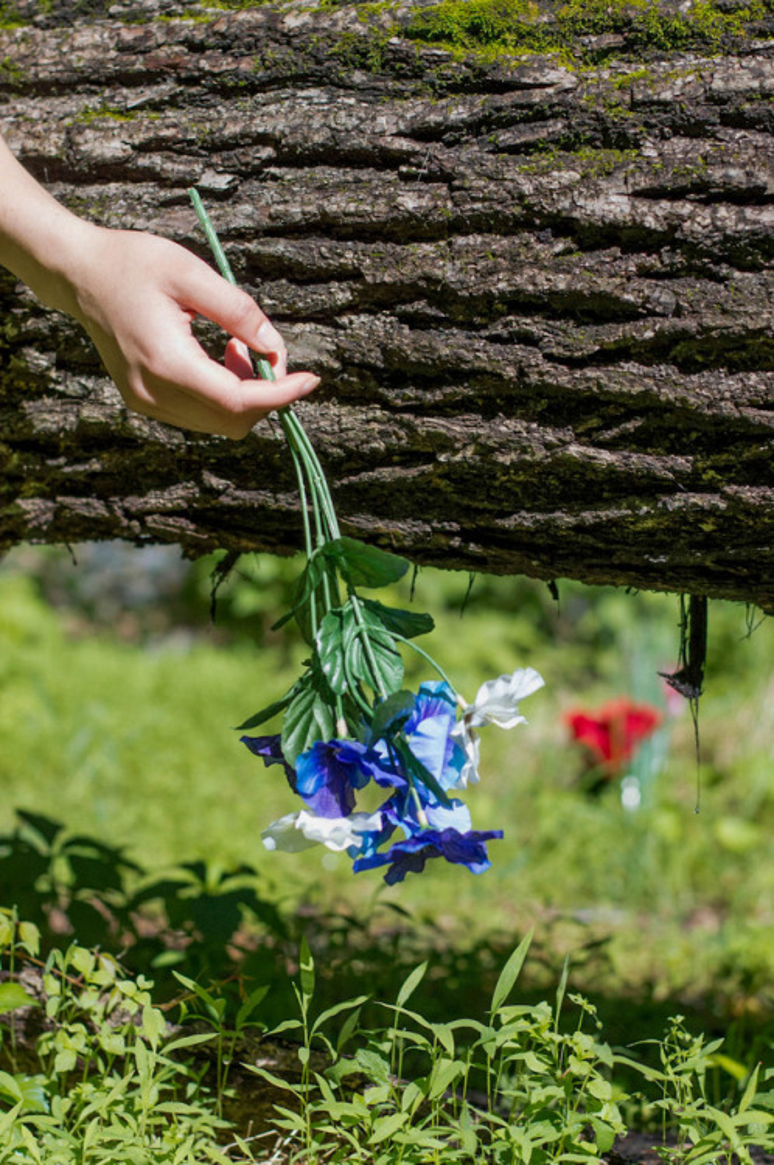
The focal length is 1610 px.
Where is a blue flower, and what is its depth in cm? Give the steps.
Pixel: (432, 848)
Endpoints: (353, 865), (501, 836)
Apparent size = sqrt((501 - 353)^2 + (865 - 836)^2) = 151 px
Real size: about 7.3 cm
Distance = focal length * real size / apparent size = 1610 * 7.3 / 151 = 77.8 cm
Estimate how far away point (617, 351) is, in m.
0.923
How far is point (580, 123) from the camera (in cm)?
91.0
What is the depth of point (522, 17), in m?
0.934
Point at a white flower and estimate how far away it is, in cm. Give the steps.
Pixel: (319, 831)
Endpoints: (261, 836), (381, 824)
Apparent size = sqrt((381 - 261)^2 + (836 - 824)^2) = 121 px
Real size: about 5.8 cm
Distance = focal length * real size / apparent size = 1610 * 5.8 / 121 = 77.2 cm
